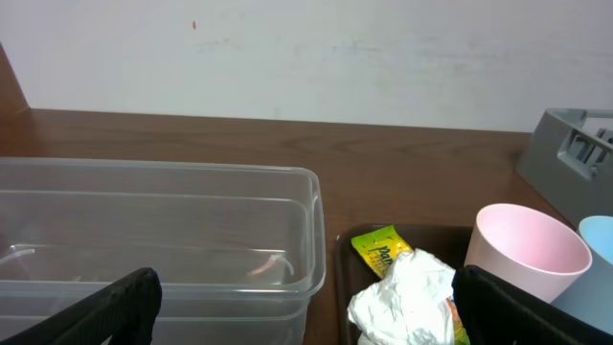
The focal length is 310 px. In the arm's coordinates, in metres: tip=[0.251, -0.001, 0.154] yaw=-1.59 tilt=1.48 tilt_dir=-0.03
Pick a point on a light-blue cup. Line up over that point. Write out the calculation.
Light-blue cup: pixel (586, 300)
Going straight down, the gripper lands: below the image
Gap right in the image: about 0.220 m
Gap up in the image: about 0.085 m
Image right, in the arm's axes = (cos(yaw), sin(yaw)) = (cos(-1.59), sin(-1.59)) = (-0.019, -1.000)
Image up, in the arm's axes = (-sin(yaw), cos(yaw)) = (1.000, -0.019)
Move = gap right * image right + gap up * image up = 0.220 * (-0.019, -1.000) + 0.085 * (1.000, -0.019) = (0.081, -0.222) m
Goal = tip + move = (0.251, -0.001) + (0.081, -0.222) = (0.332, -0.223) m
Length of the move = sqrt(0.081^2 + (-0.222)^2) = 0.236 m
Already lined up (within 0.02 m)? 0.236 >= 0.02, so no
